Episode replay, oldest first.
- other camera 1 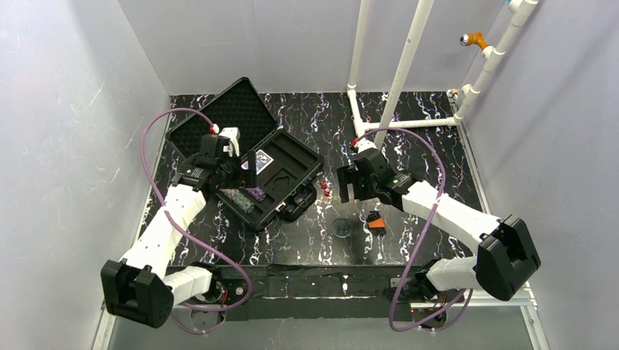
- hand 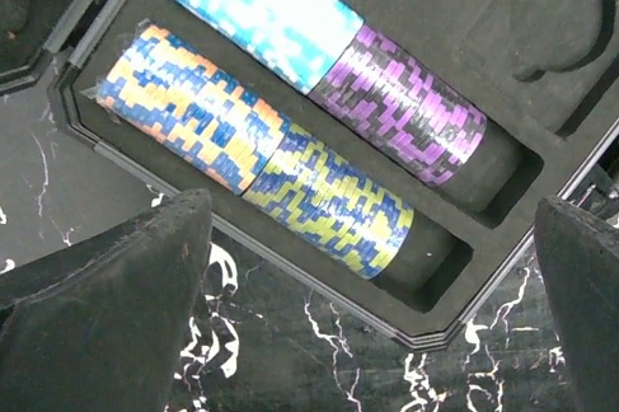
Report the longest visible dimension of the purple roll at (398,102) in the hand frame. Approx. 0.067 m
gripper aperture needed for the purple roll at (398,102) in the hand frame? Approx. 0.038 m
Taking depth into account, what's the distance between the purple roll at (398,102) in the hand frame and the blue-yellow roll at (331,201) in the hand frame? Approx. 0.049 m
